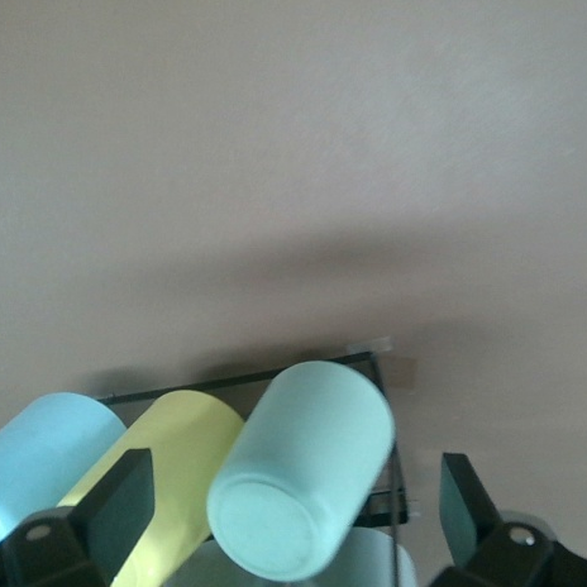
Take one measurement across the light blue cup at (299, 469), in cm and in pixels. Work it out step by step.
Real size ≈ 6.1 cm
Opposite edges: (240, 437), (362, 503)
Apparent size = √((362 - 240)² + (503 - 437)²) = 139 px
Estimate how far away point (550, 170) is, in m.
0.308
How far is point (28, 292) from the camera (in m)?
0.353
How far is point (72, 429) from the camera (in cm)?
25.4
